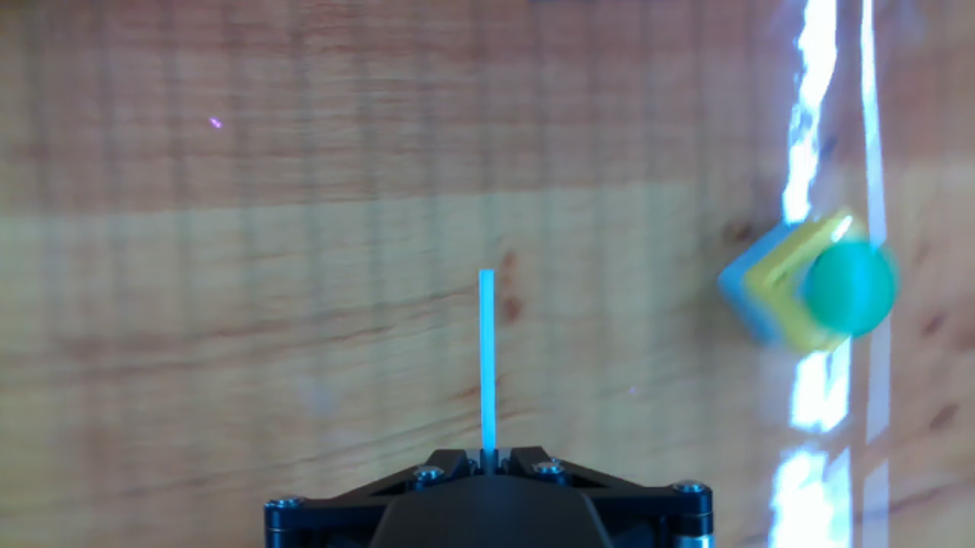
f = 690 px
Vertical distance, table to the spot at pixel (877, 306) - 90 millimetres.
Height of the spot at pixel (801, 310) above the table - 71 millimetres.
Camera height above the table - 478 millimetres.
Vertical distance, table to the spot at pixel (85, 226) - 0 millimetres.
